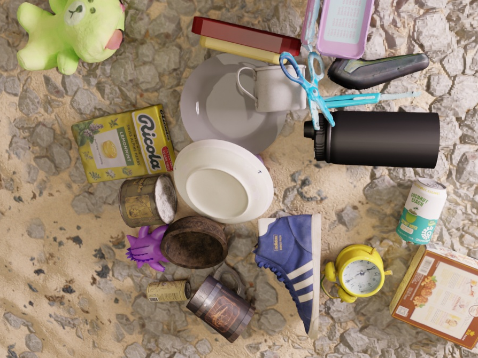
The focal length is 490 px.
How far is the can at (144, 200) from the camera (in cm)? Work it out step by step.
Edges: (118, 200), (177, 200)
Actual size ~ 10.6 cm
Size in pixels = 177 - 118 = 59 px
Depth = focal length * actual size / size in pixels = 490 * 10.6 / 59 = 88.0 cm
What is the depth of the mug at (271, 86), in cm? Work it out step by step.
Edges: (238, 89), (304, 89)
Actual size ~ 10.2 cm
Size in pixels = 304 - 238 = 66 px
Depth = focal length * actual size / size in pixels = 490 * 10.2 / 66 = 75.7 cm
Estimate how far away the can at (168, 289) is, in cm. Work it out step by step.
Edges: (146, 293), (191, 289)
Actual size ~ 8.8 cm
Size in pixels = sqrt((191 - 146)**2 + (293 - 289)**2) = 45 px
Depth = focal length * actual size / size in pixels = 490 * 8.8 / 45 = 95.8 cm
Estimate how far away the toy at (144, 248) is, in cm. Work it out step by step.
Edges: (161, 225), (161, 271)
Actual size ~ 8.8 cm
Size in pixels = 271 - 225 = 46 px
Depth = focal length * actual size / size in pixels = 490 * 8.8 / 46 = 93.7 cm
